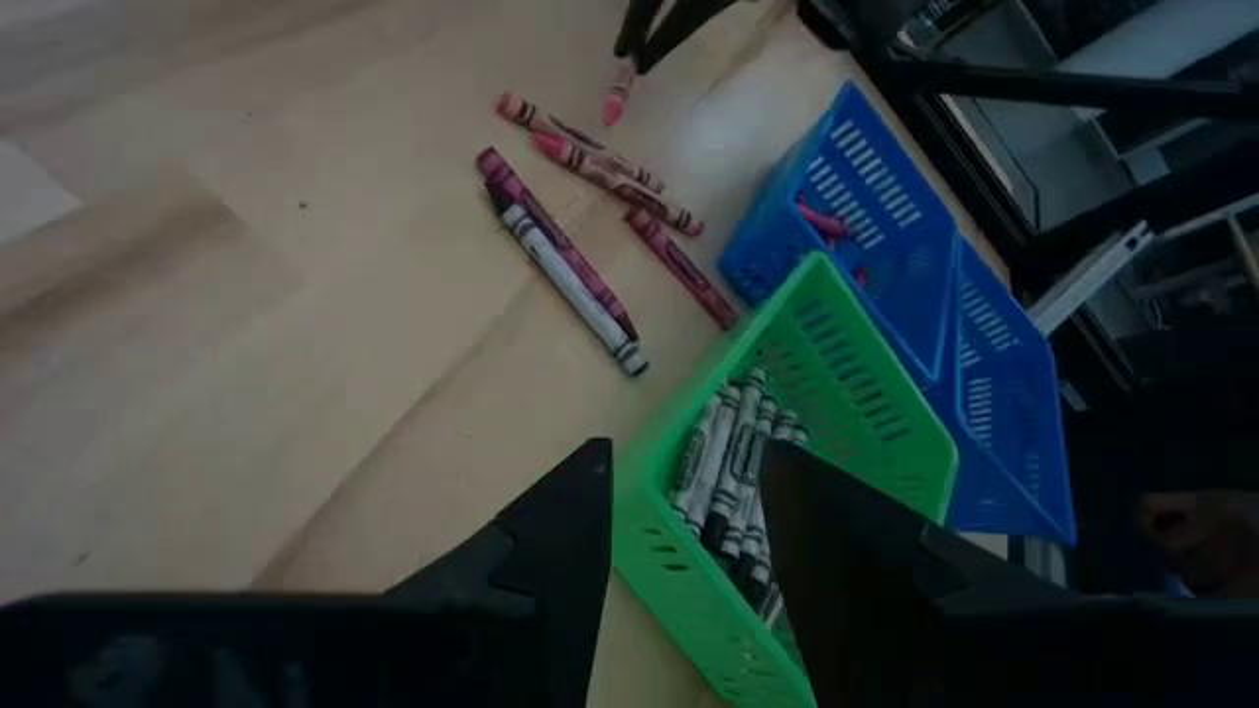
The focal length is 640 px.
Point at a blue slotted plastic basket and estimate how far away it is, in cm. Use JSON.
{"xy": [994, 392], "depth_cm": 41.6}
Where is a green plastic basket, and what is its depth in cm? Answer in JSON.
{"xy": [811, 337], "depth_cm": 27.8}
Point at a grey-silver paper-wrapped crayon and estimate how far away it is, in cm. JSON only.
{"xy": [722, 502], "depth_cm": 24.3}
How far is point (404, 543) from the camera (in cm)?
17.6
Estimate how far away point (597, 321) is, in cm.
24.4
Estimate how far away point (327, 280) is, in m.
0.189
